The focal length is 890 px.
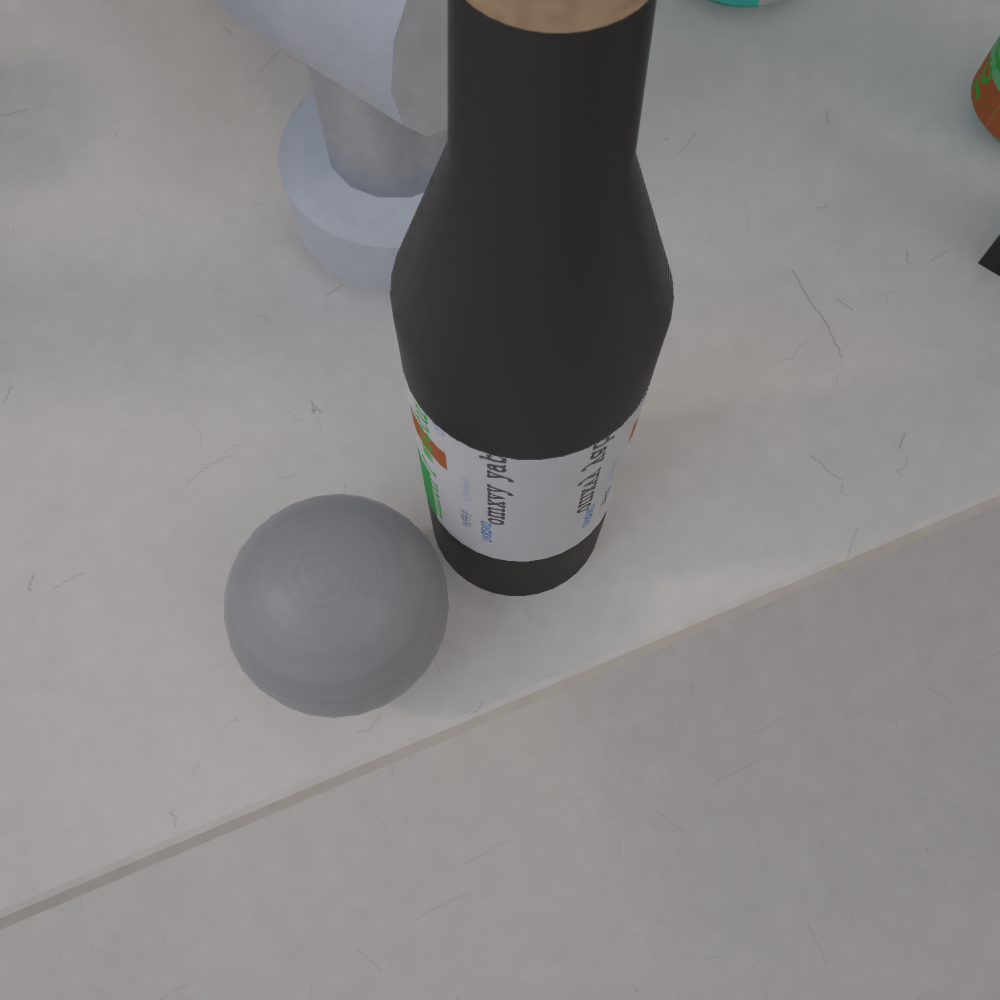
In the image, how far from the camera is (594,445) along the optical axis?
0.201 m

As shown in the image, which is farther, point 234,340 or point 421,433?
point 234,340

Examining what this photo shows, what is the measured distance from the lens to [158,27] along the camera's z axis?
40.1cm

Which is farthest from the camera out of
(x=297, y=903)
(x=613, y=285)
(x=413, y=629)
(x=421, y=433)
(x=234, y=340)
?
(x=297, y=903)

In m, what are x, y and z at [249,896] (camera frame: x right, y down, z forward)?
(-0.272, 0.431, 0.972)

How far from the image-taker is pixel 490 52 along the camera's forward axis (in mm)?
119

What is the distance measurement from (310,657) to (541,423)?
10.0cm

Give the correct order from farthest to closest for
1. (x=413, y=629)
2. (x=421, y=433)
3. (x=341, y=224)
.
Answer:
(x=341, y=224) → (x=413, y=629) → (x=421, y=433)

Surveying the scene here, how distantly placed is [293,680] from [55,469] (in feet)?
0.473

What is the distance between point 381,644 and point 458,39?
0.160 meters

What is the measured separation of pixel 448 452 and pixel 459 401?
0.031m

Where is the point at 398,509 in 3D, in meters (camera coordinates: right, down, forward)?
(-0.036, 0.003, 0.318)

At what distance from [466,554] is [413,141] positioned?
0.141 m

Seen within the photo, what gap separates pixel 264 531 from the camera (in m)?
0.254

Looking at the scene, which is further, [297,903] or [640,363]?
[297,903]

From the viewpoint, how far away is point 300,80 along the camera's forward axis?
1.282 ft

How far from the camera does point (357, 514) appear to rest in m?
0.254

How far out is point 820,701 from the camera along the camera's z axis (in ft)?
3.452

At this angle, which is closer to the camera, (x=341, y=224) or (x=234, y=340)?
(x=341, y=224)

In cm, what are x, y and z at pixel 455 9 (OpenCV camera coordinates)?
(-0.6, -6.6, 12.0)

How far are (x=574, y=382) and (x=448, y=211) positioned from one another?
4.0 cm

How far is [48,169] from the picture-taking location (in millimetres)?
372

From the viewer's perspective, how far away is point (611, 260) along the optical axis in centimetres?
15.6
